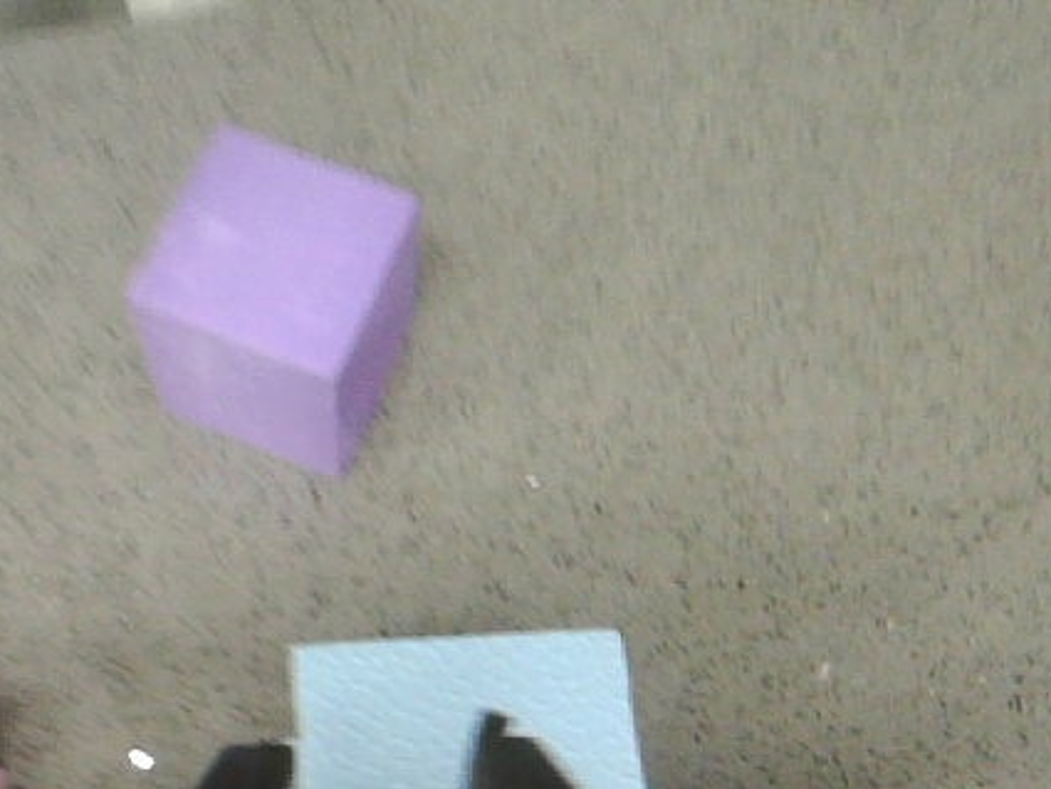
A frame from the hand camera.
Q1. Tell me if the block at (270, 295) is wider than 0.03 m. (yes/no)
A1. Yes.

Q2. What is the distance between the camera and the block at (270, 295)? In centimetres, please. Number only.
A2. 31.2

